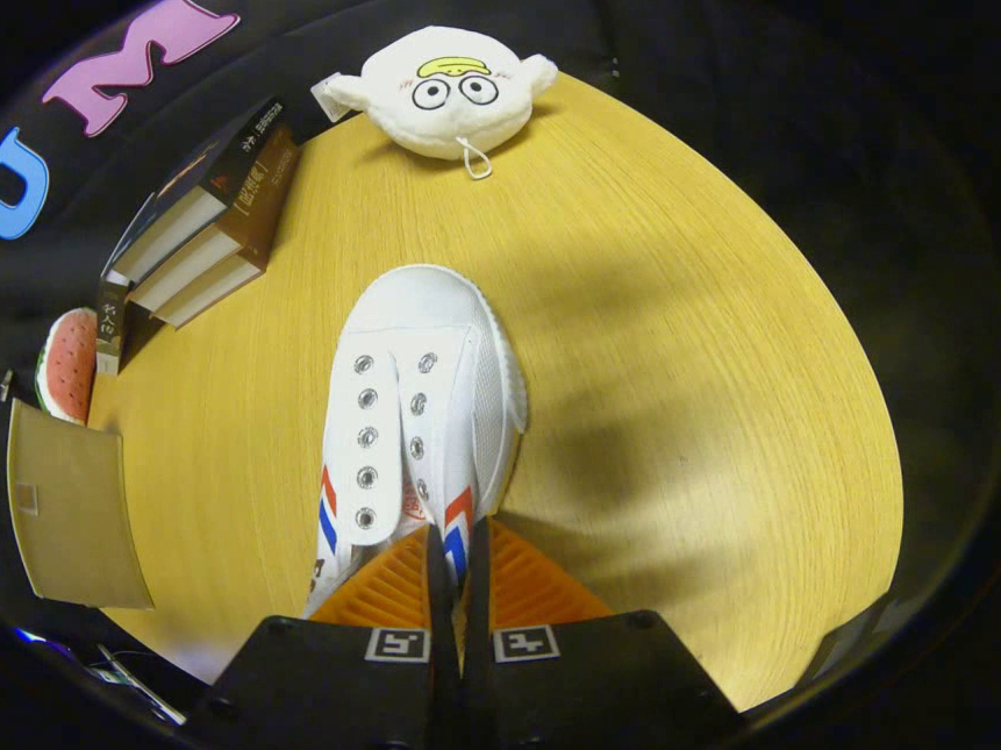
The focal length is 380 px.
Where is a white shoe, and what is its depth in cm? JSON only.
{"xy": [423, 425], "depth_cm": 14.8}
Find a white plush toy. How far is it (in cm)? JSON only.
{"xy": [449, 105], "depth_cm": 20.8}
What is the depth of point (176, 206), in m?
0.216
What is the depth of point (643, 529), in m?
0.142
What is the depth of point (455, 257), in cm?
23.9
